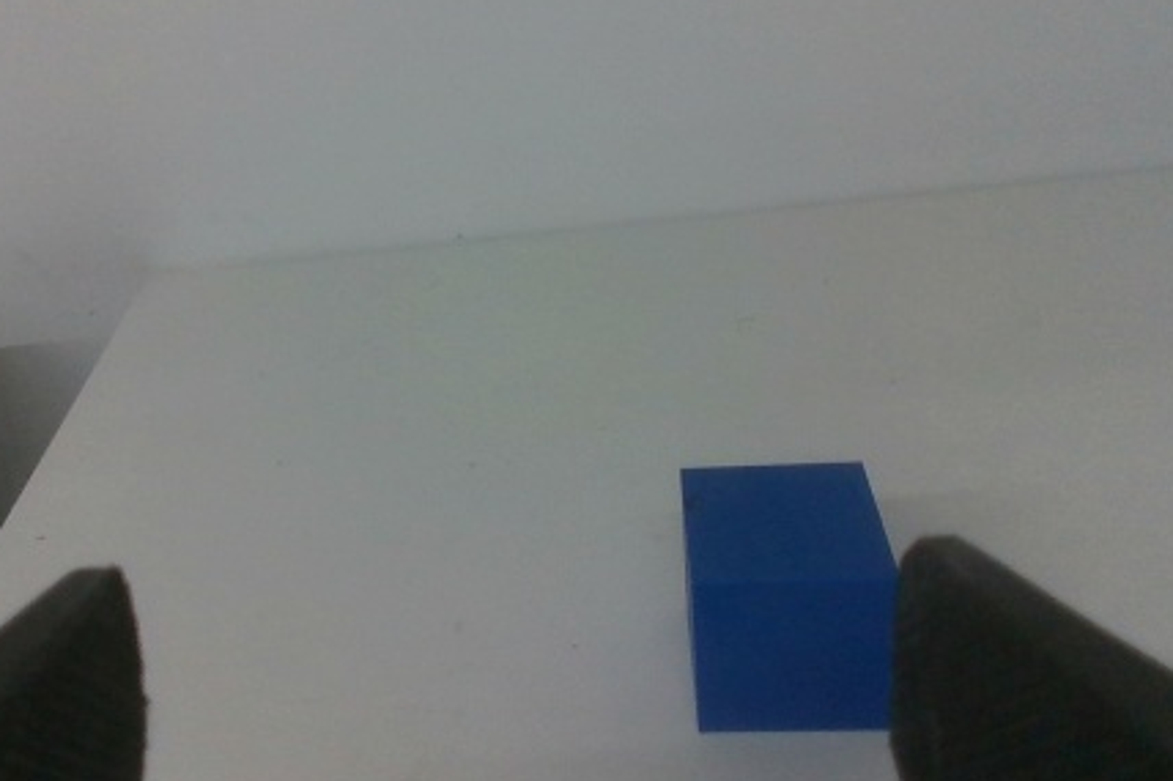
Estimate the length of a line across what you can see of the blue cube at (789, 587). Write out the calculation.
Physical size ≈ 6.9 cm
Opposite edges: (785, 467), (795, 730)
Apparent size = sqrt((795 - 785)^2 + (730 - 467)^2) = 263 px
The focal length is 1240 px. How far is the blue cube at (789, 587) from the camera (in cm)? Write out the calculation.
Distance from the camera = focal length * physical size / apparent size = 1240 * 6.9 / 263 = 32.5 cm
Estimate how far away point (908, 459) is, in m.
0.435
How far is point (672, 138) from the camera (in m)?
0.626
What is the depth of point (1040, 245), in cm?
56.8
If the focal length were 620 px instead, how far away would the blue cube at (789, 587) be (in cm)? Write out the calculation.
Distance from the camera = focal length * physical size / apparent size = 620 * 6.9 / 263 = 16.3 cm
